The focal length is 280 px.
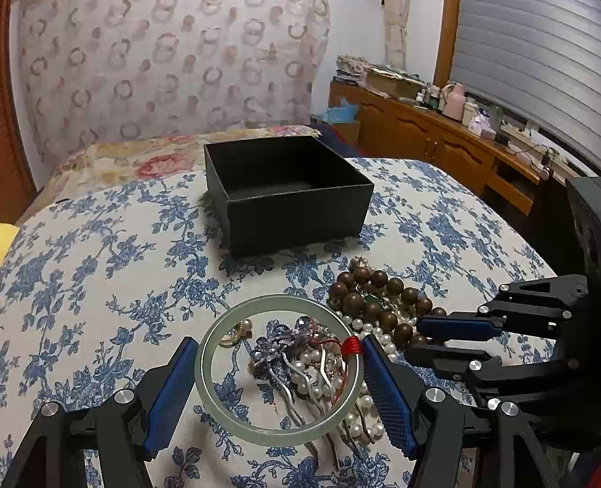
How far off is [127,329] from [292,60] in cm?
223.5

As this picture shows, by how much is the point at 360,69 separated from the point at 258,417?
2.302 meters

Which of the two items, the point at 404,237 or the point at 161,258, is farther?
the point at 404,237

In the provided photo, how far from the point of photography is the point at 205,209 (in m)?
0.279

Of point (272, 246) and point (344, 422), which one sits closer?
point (344, 422)

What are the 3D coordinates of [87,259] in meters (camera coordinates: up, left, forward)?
(-0.010, 0.197, 0.204)

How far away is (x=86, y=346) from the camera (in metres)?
0.142

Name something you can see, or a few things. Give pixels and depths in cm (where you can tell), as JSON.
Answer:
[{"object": "open black box", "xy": [290, 214], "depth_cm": 21.9}, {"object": "pale green jade bangle", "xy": [208, 355]}, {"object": "wooden sideboard", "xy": [439, 137], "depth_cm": 133.1}, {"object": "purple brooch", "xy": [281, 341], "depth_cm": 15.9}]

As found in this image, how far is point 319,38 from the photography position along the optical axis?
176.8 centimetres

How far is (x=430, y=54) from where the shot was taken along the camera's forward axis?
5.111 feet

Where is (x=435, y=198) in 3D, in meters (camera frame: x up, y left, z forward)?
(0.068, -0.196, 0.368)

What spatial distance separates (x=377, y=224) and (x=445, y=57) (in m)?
2.037

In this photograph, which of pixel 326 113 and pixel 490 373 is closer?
pixel 490 373

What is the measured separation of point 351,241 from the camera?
0.861 feet

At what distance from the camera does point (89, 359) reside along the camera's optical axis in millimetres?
136

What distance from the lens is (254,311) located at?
13.0 centimetres

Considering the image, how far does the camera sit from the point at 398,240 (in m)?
0.275

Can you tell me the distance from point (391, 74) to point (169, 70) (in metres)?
1.490
